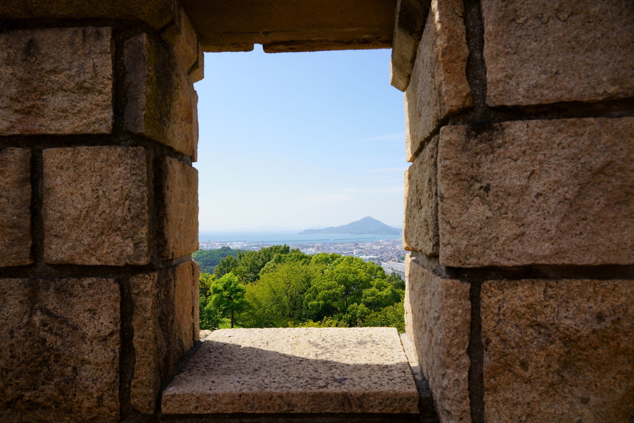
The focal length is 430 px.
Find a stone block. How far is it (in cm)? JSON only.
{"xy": [295, 372], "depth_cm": 111.7}
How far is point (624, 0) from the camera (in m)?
1.017
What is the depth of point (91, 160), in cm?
107.1
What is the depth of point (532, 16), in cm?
102.3
